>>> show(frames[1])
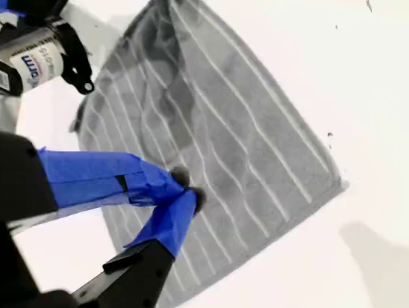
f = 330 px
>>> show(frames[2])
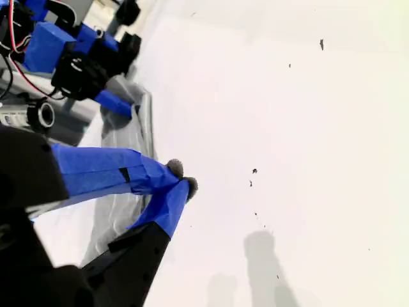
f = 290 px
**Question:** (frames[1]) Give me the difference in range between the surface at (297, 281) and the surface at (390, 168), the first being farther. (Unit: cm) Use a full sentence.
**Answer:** How much farther the surface at (297, 281) is than the surface at (390, 168) from the camera: 4.5 cm.

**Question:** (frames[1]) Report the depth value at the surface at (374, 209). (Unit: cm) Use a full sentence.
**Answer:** By my estimate, the surface at (374, 209) is 20.1 cm from the camera.

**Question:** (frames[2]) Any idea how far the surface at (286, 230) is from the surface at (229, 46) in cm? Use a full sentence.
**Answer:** As the crow flies, the surface at (286, 230) to the surface at (229, 46) is 16.6 cm.

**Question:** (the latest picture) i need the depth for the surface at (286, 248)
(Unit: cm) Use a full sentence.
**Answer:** Seen from the camera, the surface at (286, 248) lies at a depth of 13.0 cm.

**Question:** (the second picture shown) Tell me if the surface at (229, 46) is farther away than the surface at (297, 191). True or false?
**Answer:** true

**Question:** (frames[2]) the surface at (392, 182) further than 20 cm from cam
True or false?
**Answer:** false

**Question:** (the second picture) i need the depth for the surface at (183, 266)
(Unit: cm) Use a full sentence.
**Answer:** The distance between the lens and the surface at (183, 266) is 18.4 cm.

